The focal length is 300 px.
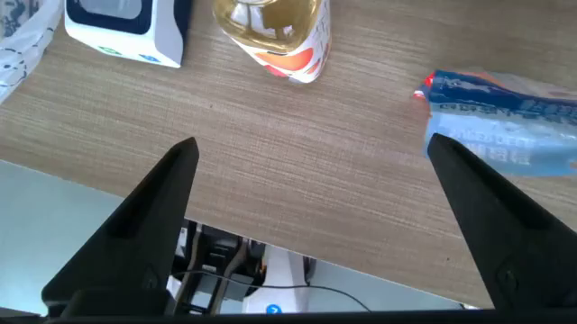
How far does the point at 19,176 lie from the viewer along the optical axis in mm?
1258

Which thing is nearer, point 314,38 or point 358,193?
point 314,38

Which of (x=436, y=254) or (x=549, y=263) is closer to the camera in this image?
(x=549, y=263)

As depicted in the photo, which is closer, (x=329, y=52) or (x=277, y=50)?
(x=277, y=50)

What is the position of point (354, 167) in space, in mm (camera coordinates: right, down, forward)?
(68, 8, 301)

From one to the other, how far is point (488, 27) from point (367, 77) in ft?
0.39

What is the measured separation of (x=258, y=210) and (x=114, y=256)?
251 millimetres

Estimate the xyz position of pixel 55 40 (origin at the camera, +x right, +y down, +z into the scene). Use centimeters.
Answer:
(-26.9, -13.9, 33.8)

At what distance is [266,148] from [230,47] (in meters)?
0.11

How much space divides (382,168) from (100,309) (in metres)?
0.27

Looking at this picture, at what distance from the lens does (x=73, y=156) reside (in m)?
0.35

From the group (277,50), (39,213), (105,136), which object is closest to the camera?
(277,50)

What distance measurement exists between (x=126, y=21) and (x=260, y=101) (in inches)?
5.47

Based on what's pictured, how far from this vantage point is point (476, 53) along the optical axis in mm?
278

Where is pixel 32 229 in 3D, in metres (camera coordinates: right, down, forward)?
(-1.109, 0.299, 1.265)

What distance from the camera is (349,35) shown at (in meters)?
0.29

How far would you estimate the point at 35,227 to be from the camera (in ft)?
4.14

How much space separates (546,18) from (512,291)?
30.8 cm

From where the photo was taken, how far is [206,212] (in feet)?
1.07

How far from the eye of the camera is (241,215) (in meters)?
0.32

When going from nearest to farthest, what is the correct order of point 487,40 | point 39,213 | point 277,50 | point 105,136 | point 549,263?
point 549,263, point 277,50, point 487,40, point 105,136, point 39,213

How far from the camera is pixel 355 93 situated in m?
0.29

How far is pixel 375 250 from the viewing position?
0.30 meters
